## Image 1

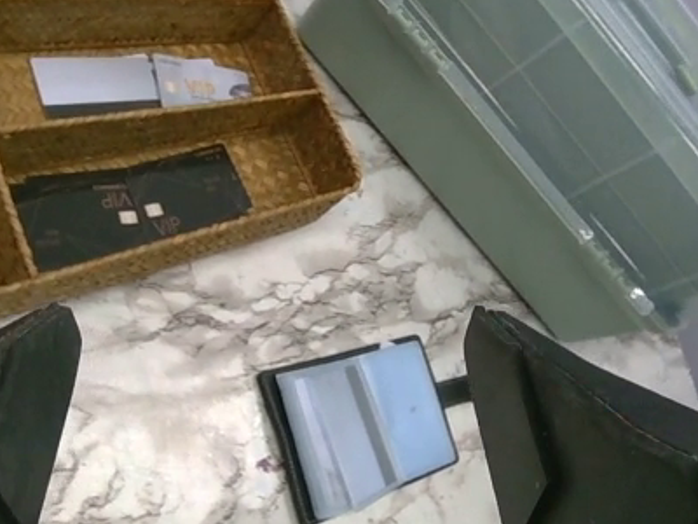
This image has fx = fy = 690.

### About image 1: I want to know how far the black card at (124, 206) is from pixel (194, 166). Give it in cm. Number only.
6.7

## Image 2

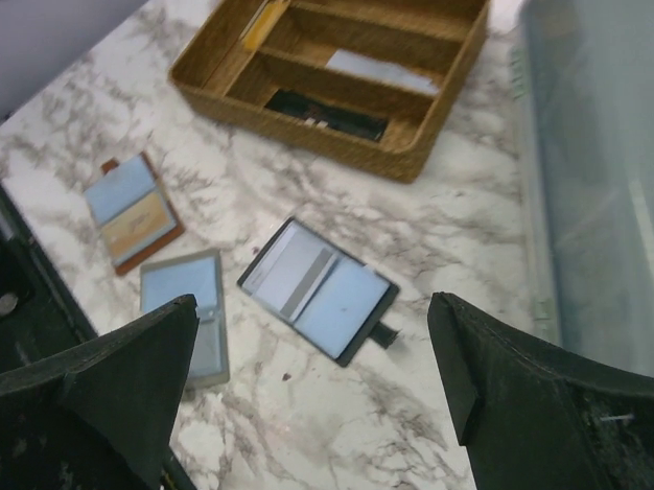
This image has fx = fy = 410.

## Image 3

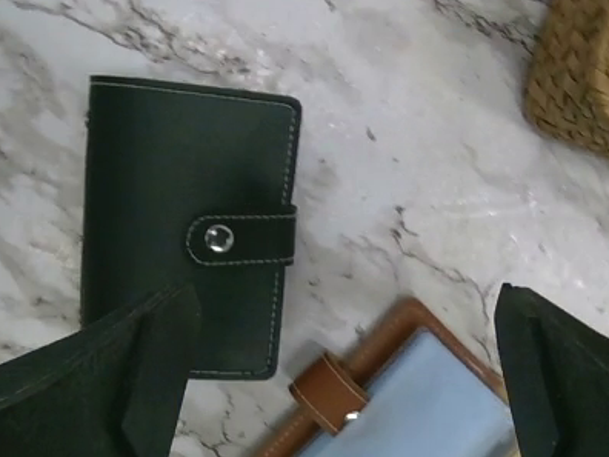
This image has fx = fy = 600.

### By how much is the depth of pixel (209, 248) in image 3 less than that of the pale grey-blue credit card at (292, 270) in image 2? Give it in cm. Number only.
25.0

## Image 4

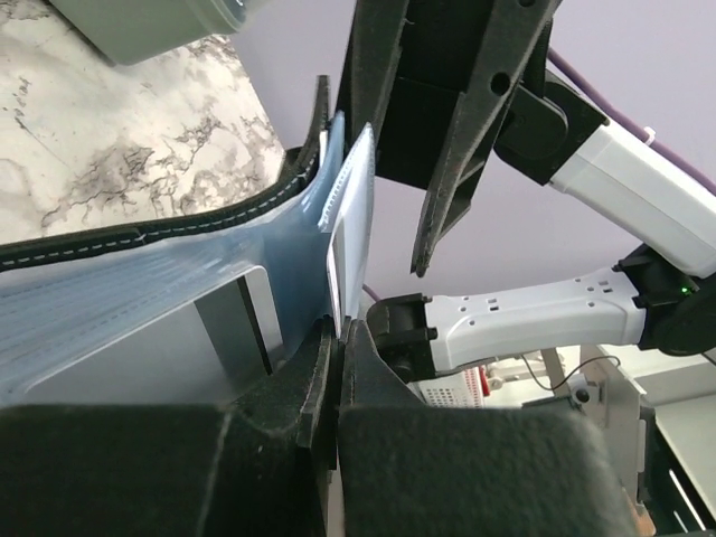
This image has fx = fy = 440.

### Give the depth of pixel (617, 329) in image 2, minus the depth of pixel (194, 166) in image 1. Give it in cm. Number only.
-26.1

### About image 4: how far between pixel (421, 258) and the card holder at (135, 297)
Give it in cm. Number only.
9.7

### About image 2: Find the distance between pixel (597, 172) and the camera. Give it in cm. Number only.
24.8

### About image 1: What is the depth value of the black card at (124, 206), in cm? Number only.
43.8

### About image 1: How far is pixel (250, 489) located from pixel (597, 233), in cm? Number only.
34.3

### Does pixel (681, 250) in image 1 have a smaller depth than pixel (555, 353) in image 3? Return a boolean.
False

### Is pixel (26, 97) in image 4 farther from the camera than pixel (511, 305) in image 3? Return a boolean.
True

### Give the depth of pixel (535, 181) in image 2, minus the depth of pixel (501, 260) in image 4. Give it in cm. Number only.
-39.7

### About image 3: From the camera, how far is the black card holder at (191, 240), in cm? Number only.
21.3

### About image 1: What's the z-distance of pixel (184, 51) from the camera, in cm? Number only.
51.8

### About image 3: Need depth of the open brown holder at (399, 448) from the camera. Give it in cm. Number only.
24.6

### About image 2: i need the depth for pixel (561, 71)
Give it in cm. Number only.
30.4

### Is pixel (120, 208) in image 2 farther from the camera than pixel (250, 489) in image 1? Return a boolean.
True

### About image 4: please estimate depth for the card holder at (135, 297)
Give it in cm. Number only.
10.0

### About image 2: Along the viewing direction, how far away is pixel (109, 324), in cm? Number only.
50.0

